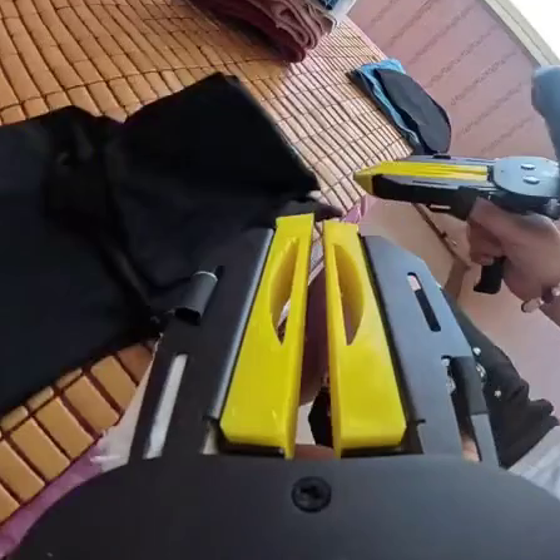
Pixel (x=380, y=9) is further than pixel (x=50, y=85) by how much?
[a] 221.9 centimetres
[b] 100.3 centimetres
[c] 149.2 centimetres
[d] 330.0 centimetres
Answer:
[b]
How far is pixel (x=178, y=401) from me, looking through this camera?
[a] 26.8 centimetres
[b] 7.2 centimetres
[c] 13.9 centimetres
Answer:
[b]
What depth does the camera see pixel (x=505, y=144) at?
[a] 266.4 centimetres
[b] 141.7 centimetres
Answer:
[b]
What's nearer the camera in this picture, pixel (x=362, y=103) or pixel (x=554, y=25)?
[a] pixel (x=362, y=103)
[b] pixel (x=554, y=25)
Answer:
[a]
